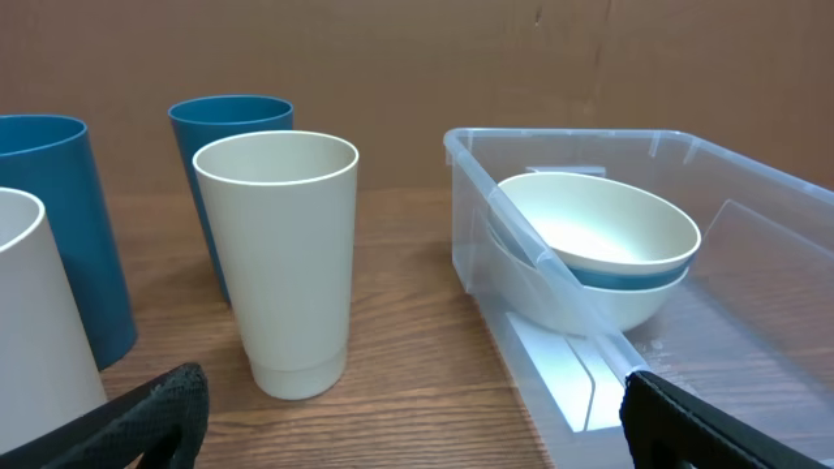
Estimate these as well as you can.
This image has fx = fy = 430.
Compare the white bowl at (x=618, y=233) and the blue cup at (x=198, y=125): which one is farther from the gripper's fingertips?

The white bowl

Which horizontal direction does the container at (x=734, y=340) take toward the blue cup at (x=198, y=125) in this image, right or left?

Left

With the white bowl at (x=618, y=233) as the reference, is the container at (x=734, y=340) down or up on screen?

Down

